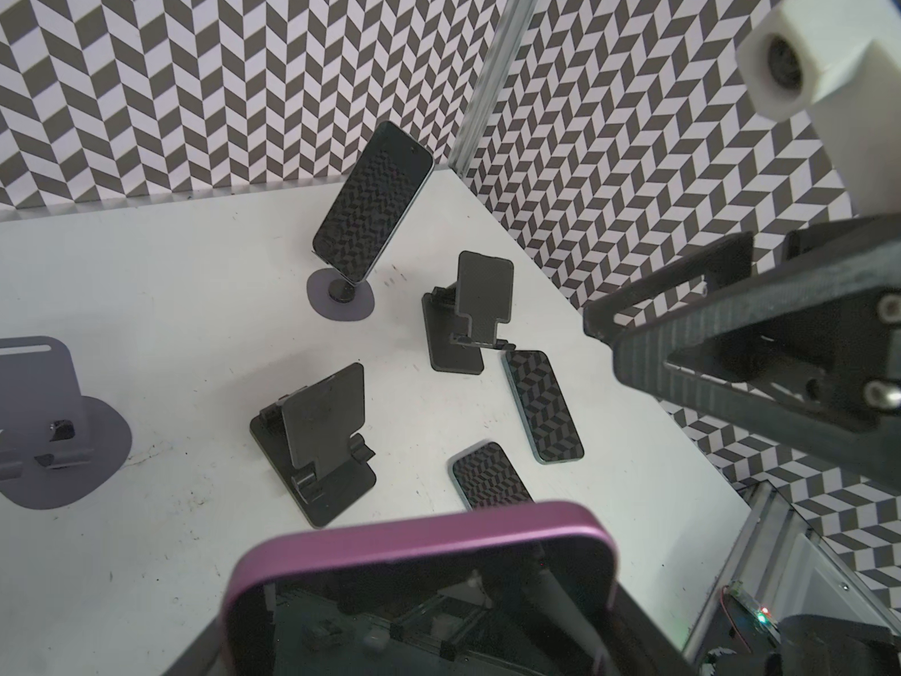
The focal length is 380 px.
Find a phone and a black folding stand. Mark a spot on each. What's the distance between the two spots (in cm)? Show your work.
Phone: pixel (388, 177), depth: about 39.5 cm
Black folding stand: pixel (468, 307), depth: about 41.9 cm
Offset across the image: about 15.0 cm
Depth offset = 41.9 - 39.5 = 2.4 cm
Total distance = sqrt(offset across the image^2 + depth offset^2) = sqrt(15.0^2 + 2.4^2) = 15.2 cm
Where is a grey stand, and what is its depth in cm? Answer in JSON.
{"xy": [60, 448], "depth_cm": 26.2}
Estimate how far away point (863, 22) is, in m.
0.12
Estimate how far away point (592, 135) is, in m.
0.59
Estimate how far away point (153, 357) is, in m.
0.37
